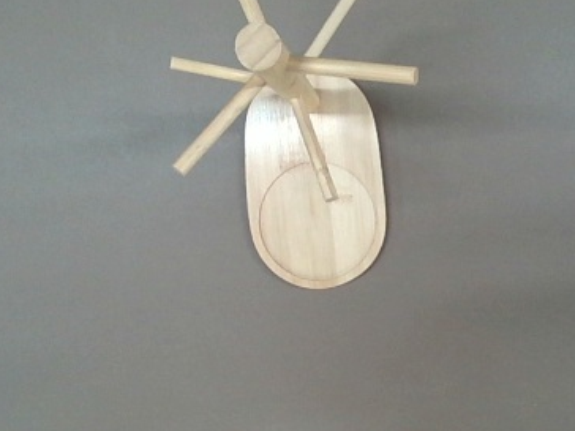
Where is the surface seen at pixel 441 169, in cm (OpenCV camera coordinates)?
(15.5, -4.6, 60.6)

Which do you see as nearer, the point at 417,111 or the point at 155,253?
the point at 417,111

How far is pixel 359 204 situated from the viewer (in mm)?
610

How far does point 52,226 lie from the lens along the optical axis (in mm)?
660

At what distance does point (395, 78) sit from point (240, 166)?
1.033 ft

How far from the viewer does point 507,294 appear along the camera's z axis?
0.608m

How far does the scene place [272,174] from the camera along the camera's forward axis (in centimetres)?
61.8

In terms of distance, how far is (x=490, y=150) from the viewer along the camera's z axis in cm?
59.9

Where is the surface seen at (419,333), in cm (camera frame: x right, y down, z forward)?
(13.7, 12.3, 62.2)

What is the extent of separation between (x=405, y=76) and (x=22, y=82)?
0.463 metres

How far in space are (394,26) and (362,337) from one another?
314mm

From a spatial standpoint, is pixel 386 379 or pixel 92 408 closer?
pixel 386 379

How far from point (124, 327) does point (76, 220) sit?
0.402 feet

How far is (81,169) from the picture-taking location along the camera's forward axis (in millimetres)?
651

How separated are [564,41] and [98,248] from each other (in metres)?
0.513

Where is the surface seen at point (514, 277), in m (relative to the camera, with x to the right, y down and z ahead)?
(0.231, 0.063, 0.606)

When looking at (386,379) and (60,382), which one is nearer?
(386,379)

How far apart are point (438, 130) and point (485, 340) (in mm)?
221

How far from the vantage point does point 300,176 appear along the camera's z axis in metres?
0.615

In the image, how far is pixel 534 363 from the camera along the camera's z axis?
2.002 feet

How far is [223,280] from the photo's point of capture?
643mm
